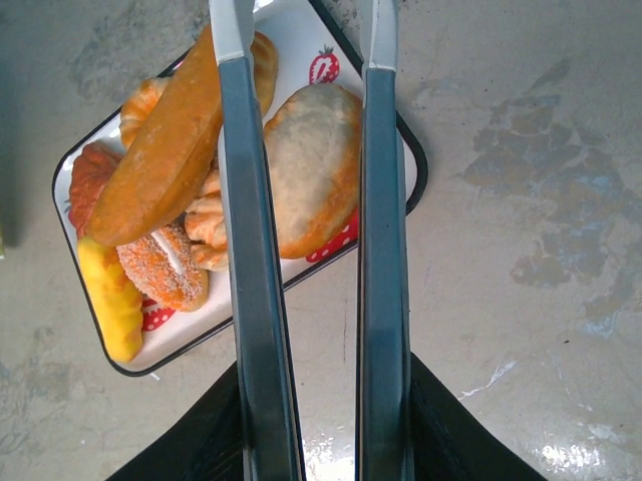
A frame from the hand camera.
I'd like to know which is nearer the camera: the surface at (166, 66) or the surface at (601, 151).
surface at (601, 151)
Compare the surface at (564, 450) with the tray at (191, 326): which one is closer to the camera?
surface at (564, 450)
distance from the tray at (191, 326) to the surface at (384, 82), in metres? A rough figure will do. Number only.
0.34
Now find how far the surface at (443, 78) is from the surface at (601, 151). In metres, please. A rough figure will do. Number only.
0.13
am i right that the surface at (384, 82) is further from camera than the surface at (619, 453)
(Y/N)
N
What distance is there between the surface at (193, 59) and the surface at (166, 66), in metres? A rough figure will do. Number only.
0.16
